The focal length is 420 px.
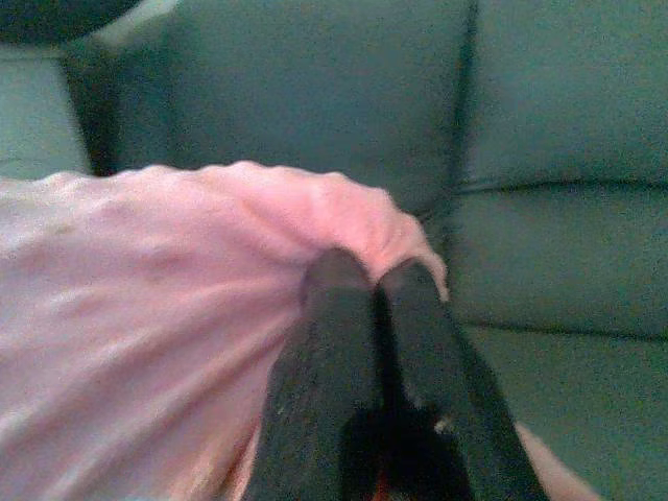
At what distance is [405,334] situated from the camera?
6.6cm

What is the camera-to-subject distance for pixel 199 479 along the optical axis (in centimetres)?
7.6

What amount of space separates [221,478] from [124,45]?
0.889 metres

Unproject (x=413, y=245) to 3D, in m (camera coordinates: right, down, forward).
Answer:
(0.020, 0.000, 0.105)

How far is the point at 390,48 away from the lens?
24.44 inches

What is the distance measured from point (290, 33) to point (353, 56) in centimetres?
10.2

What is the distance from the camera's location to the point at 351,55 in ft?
2.040

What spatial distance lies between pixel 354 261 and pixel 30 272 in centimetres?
7.3

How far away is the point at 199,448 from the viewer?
0.079m

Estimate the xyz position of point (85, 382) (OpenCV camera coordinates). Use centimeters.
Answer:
(-4.8, 2.6, 8.1)

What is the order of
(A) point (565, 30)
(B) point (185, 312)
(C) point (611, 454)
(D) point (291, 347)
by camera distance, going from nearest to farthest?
1. (D) point (291, 347)
2. (B) point (185, 312)
3. (C) point (611, 454)
4. (A) point (565, 30)

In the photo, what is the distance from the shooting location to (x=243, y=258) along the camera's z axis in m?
0.108

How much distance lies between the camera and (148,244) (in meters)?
0.104

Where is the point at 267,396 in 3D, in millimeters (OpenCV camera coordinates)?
(-10, 23, 65)

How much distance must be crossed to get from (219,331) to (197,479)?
0.030 metres

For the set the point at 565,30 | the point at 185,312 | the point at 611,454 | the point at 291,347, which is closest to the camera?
the point at 291,347

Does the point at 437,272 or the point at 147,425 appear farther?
the point at 437,272

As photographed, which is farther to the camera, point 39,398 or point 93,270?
point 93,270

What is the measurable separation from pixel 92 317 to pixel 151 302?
0.012 m

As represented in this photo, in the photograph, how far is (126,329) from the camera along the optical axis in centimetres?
9.1

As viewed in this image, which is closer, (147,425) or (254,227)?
(147,425)

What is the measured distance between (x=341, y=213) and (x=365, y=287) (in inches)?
1.28

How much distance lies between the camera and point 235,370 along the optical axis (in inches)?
3.59
